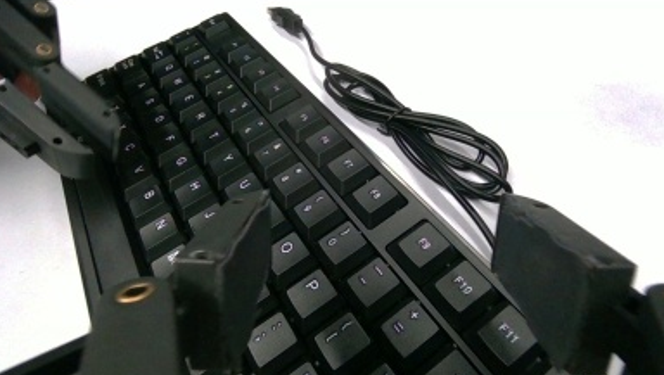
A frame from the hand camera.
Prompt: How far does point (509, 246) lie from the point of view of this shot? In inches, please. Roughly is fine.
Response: roughly 3 inches

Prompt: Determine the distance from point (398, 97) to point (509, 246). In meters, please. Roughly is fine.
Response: roughly 0.14 meters

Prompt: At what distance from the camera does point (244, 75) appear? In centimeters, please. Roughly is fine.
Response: roughly 21 centimeters

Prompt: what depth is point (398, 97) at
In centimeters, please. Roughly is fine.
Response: roughly 21 centimeters

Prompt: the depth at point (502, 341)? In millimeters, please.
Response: roughly 108 millimeters

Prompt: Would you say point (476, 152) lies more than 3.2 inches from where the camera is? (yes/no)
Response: yes

